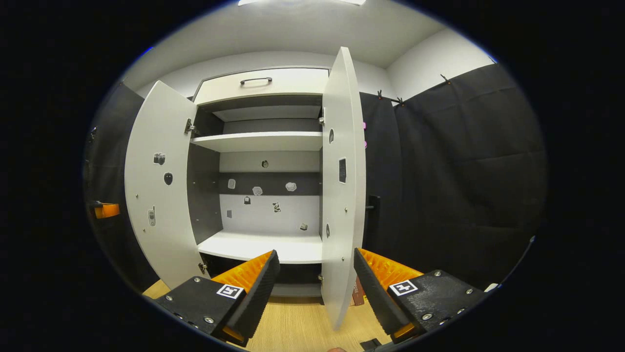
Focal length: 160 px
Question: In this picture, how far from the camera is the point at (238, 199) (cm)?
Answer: Looks like 37.1 cm.

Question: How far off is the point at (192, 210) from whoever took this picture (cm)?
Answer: It's about 23.7 cm away.

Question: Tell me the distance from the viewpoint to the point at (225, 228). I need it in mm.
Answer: Depth: 367 mm.

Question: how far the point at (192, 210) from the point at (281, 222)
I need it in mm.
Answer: Best guess: 225 mm.

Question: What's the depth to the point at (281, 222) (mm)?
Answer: Roughly 385 mm.

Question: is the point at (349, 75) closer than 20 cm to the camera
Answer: yes

